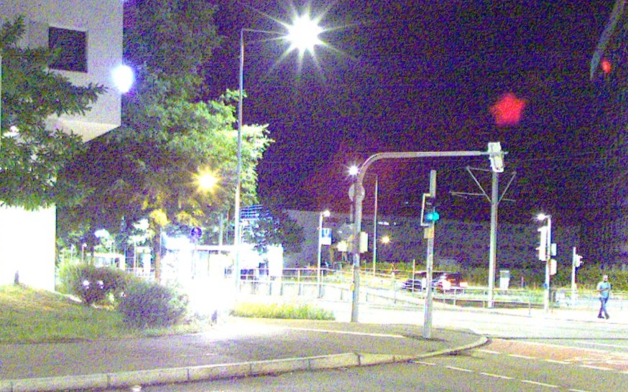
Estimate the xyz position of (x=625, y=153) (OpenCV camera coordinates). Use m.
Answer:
(25.40, -3.19, 64.36)

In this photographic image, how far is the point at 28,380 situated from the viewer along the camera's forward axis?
274 inches

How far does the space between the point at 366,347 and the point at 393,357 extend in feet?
1.80

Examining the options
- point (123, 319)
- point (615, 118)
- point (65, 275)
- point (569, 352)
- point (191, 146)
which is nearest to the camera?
point (123, 319)

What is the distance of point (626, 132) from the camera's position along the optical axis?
66720 mm

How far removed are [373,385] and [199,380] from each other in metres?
2.08

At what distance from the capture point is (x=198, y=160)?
29.7 metres

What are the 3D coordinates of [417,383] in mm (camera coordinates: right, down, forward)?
(1239, 2192, 8736)

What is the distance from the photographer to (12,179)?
12.8 metres

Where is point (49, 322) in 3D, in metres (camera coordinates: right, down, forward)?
(-4.35, 1.98, 11.03)

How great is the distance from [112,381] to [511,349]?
806 cm

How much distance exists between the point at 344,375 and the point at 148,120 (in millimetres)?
23054

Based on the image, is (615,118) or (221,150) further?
(615,118)

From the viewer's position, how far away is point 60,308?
502 inches

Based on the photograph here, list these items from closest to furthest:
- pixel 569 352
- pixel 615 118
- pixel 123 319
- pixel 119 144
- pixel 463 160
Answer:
pixel 123 319 → pixel 569 352 → pixel 119 144 → pixel 463 160 → pixel 615 118

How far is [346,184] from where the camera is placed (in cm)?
2292

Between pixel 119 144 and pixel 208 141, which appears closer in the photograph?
pixel 208 141

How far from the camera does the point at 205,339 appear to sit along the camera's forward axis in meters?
10.2

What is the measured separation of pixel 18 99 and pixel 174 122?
18.3 meters

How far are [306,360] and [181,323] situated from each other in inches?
117

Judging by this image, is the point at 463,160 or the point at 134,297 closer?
the point at 134,297

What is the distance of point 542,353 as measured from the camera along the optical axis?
1268 centimetres

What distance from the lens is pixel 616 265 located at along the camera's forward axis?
71361 millimetres
